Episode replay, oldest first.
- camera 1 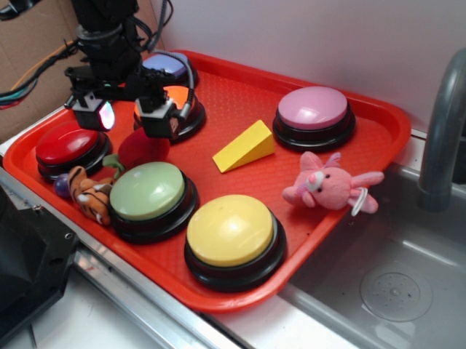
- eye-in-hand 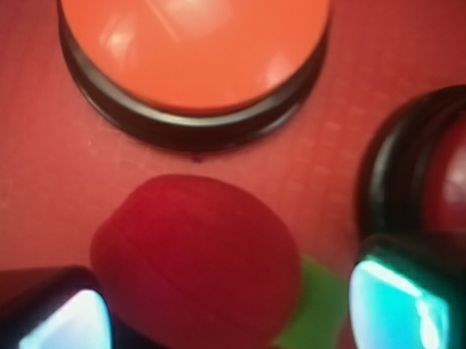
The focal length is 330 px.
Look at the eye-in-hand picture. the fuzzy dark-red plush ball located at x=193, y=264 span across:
5.0 cm
